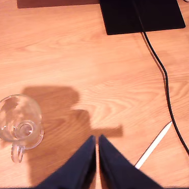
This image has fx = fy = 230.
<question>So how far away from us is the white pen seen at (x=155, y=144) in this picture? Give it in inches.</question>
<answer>16.4 inches</answer>
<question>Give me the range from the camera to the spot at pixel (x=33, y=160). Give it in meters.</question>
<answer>0.386 meters</answer>
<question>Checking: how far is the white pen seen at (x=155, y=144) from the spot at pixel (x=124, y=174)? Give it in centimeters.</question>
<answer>35.0 centimeters</answer>
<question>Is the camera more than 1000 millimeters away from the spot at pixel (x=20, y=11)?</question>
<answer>no</answer>
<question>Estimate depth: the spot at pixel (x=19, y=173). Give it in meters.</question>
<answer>0.375 meters</answer>
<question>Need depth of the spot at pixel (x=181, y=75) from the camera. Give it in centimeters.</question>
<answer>48.3 centimeters</answer>
